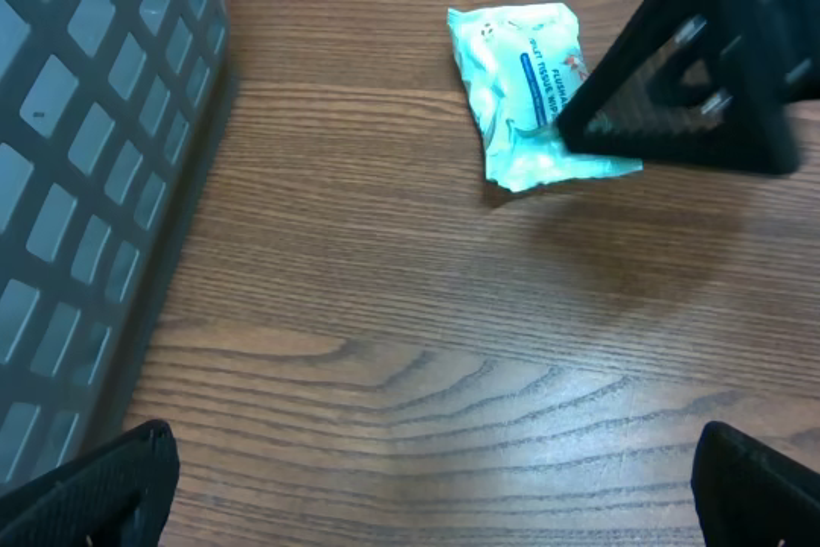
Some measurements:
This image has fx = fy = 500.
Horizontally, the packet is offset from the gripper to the right.
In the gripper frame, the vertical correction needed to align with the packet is 6.9 cm up.
